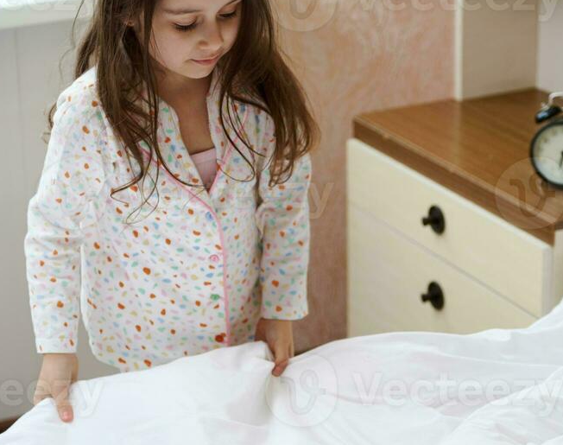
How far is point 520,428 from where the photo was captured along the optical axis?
1.34 meters

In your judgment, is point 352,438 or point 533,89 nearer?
point 352,438

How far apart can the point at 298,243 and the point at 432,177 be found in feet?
1.42

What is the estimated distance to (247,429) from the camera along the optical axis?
1436 mm

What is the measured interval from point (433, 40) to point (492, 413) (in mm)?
1245

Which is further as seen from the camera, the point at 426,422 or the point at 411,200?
the point at 411,200

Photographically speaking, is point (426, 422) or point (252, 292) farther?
point (252, 292)

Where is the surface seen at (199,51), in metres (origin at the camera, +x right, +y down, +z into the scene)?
(-0.10, -0.20, 1.47)

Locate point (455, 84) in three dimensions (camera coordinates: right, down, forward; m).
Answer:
(0.32, -0.26, 2.33)

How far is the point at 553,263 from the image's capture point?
1.79 meters

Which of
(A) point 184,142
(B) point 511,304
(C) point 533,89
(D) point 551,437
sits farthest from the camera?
(C) point 533,89

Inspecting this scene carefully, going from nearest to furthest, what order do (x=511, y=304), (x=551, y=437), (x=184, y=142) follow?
(x=551, y=437) < (x=184, y=142) < (x=511, y=304)

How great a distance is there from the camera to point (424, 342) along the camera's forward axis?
1.59 m

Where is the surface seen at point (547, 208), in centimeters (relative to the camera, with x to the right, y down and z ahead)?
(39, -2, 182)

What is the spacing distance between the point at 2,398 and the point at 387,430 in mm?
1101

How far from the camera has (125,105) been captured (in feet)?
5.06

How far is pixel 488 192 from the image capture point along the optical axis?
1896mm

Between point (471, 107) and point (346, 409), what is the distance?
929 mm

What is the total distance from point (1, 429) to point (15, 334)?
196 millimetres

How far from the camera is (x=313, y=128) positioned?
162 cm

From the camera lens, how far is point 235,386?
4.85ft

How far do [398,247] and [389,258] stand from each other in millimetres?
43

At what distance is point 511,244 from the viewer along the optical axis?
1856 mm
